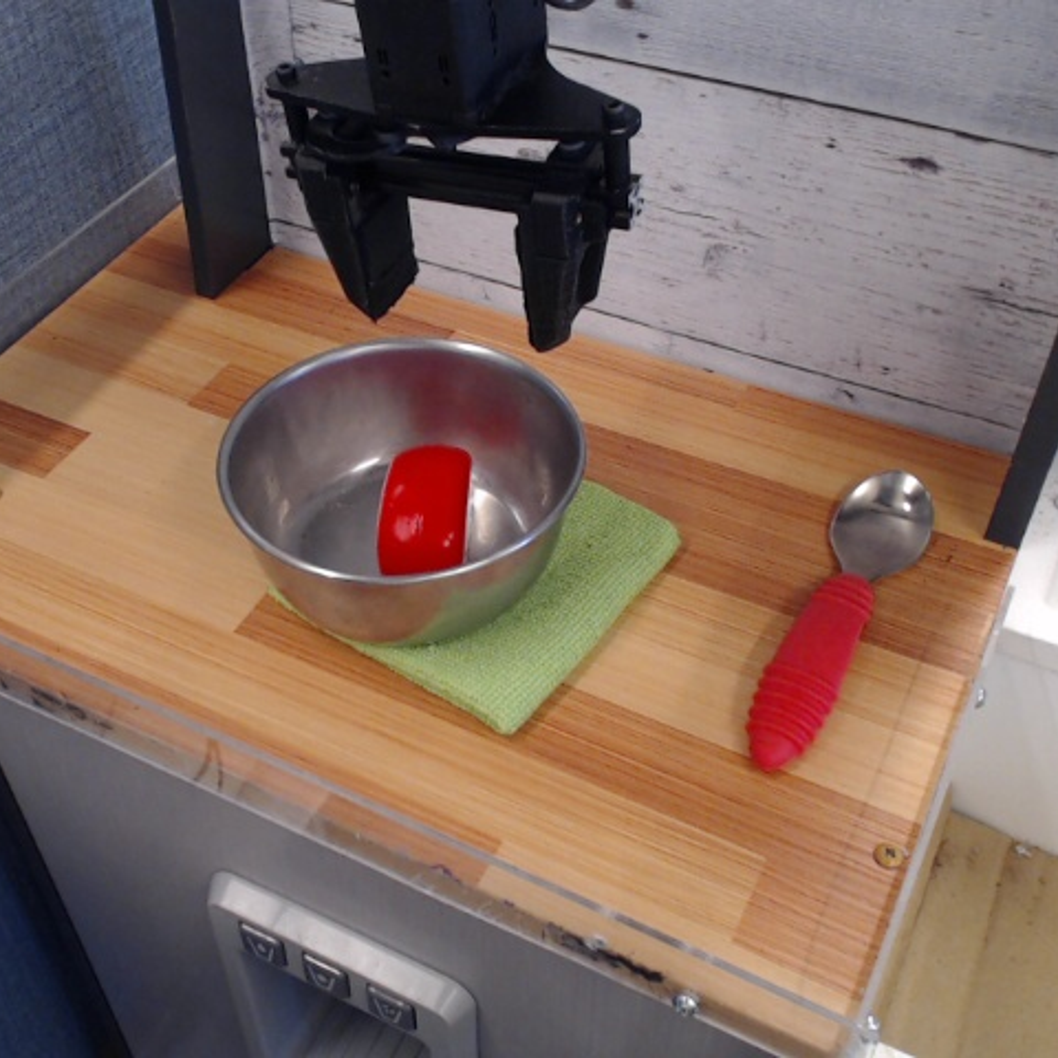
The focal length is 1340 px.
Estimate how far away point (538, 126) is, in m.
0.318
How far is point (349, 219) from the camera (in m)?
0.359
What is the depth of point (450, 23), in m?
0.304
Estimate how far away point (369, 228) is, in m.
0.369
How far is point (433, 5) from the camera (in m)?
0.303
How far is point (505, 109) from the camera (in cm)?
32.6
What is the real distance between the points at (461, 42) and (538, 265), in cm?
5.8
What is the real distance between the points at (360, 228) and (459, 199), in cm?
3.2
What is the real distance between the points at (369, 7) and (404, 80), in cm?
1.9
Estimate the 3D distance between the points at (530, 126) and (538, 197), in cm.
1.7
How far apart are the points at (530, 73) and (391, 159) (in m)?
0.042
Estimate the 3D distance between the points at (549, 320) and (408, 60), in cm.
7.6
